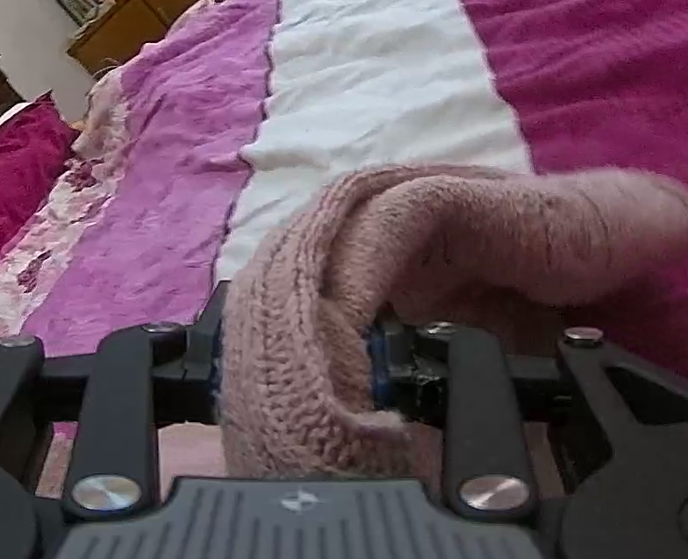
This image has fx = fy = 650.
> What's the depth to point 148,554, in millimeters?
I'd estimate 53 mm.
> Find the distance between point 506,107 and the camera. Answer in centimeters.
40.3 cm, roughly.
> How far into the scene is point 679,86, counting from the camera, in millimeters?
293 mm or so.
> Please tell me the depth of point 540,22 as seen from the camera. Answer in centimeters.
44.7 cm or so.
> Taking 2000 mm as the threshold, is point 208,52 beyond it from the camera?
No
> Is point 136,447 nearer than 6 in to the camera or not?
Yes
